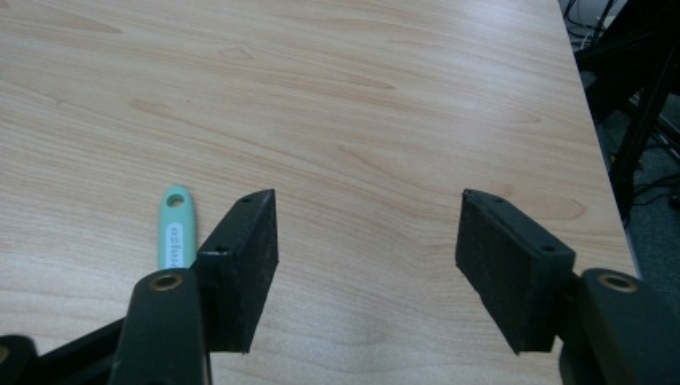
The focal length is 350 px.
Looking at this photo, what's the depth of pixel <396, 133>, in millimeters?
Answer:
205 mm.
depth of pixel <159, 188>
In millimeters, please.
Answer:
Around 167 mm.
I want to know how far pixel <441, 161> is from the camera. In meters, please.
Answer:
Pixel <441, 161> sits about 0.199 m away.
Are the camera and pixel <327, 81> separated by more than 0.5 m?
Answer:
nope
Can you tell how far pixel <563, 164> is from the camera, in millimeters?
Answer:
Roughly 211 mm from the viewpoint.
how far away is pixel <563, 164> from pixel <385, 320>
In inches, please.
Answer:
About 5.9 in.
